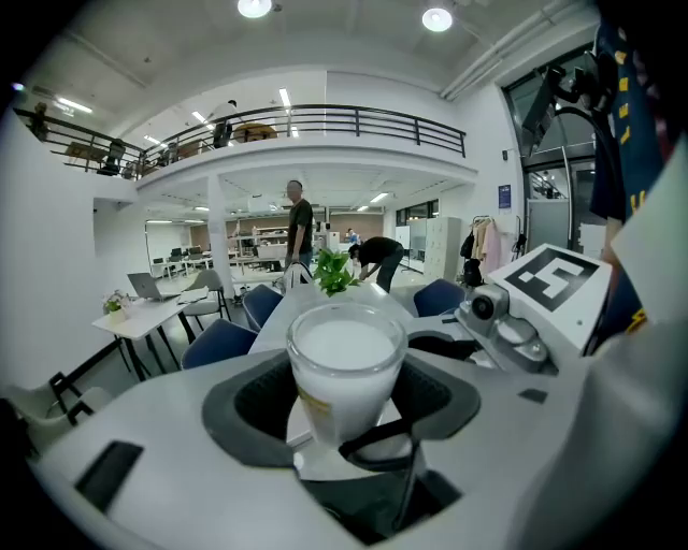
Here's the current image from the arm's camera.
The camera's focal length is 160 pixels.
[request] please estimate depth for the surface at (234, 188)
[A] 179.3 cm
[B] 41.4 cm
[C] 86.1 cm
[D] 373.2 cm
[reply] D
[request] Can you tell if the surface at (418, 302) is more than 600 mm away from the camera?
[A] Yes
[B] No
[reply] A
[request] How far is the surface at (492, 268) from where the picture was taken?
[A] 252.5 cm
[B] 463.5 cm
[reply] A
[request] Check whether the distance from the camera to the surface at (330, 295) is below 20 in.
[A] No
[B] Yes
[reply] A
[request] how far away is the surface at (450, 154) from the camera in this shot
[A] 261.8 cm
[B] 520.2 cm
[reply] A
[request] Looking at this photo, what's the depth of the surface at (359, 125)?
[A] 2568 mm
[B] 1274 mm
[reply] A
